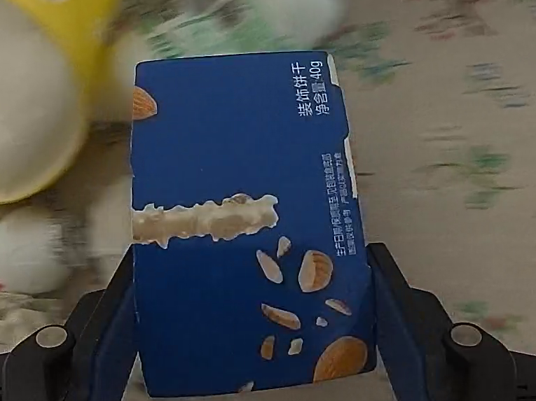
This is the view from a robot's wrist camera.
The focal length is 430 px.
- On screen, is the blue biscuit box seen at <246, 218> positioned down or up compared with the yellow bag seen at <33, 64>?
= down
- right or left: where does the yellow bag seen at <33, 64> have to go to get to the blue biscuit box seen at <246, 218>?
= right
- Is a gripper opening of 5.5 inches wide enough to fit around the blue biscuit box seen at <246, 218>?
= yes
